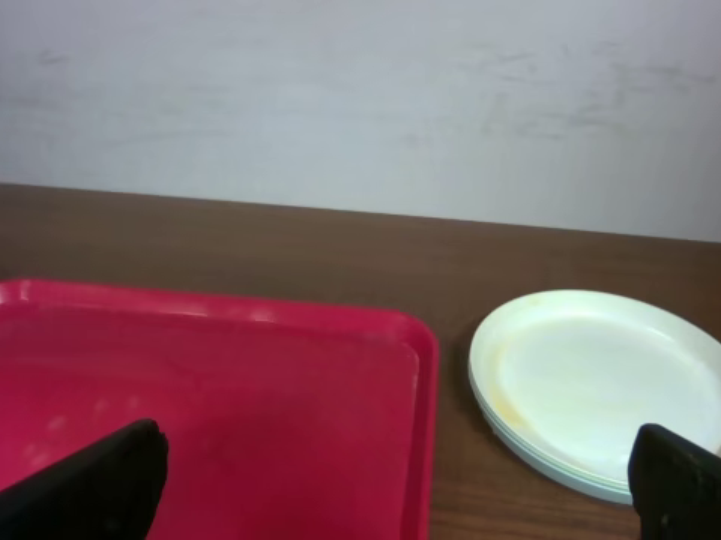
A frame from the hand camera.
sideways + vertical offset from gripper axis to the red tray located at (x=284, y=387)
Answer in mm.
The gripper should go 81 mm left and 151 mm down.
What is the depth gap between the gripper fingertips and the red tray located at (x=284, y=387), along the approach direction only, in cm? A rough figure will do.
The red tray located at (x=284, y=387): 21 cm.
